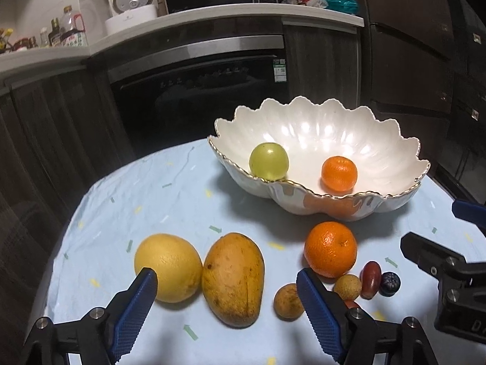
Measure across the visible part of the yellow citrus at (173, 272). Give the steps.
Real size: about 5.7 cm
Opposite edges: (147, 237), (192, 296)
Size in the image = sqrt((192 - 147)^2 + (296 - 237)^2) = 74 px
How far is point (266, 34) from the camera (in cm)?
49.3
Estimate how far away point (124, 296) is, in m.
0.082
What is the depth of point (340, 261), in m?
0.143
